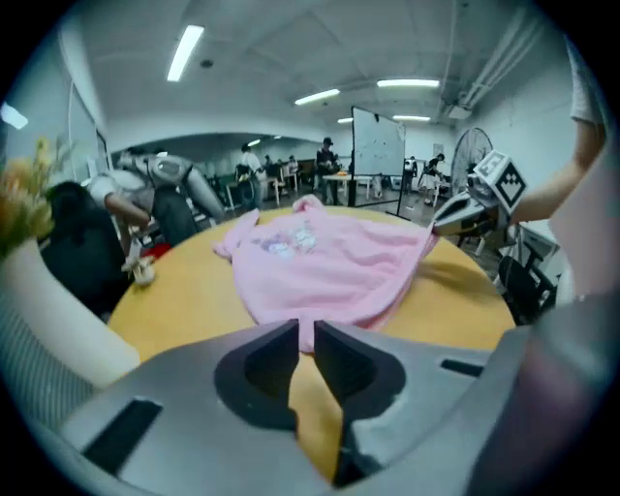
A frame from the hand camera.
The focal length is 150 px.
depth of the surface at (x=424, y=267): 10.9 inches
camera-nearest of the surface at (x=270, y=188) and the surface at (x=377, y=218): The surface at (x=377, y=218)
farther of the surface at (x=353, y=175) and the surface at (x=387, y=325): The surface at (x=353, y=175)
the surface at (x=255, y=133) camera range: 132.4 inches
